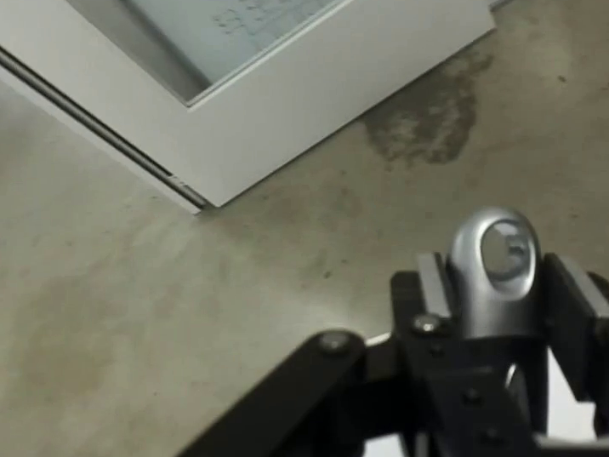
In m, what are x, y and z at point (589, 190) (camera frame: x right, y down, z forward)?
(0.623, -0.084, 1.304)

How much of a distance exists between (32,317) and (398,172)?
4.985 feet

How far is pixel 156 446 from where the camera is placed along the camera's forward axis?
1.753 metres

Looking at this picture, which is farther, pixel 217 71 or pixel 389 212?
pixel 217 71

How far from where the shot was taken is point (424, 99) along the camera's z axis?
173.9 cm

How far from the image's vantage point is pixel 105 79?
164.8cm

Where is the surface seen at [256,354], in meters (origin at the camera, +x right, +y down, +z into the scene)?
(-0.124, 0.335, 1.690)

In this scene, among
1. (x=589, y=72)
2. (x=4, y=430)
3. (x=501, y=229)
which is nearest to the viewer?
(x=501, y=229)

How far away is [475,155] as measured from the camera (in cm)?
153.8

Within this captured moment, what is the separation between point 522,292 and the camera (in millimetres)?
151

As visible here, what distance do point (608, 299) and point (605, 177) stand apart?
1302 millimetres

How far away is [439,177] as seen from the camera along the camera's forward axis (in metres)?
1.581

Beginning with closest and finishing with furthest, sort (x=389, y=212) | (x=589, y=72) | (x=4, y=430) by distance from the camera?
(x=589, y=72) → (x=389, y=212) → (x=4, y=430)

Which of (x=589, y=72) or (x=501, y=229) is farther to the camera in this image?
(x=589, y=72)

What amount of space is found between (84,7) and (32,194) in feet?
5.084

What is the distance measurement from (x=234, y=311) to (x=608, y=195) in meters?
1.052

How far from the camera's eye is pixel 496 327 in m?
0.151

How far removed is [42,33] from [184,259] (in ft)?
2.624

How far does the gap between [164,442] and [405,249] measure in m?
0.837

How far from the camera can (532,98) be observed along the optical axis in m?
1.512

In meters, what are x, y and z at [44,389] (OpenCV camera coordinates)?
(-0.844, 0.529, 2.173)

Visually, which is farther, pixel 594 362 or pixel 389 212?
pixel 389 212

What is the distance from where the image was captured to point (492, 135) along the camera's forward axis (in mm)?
1535
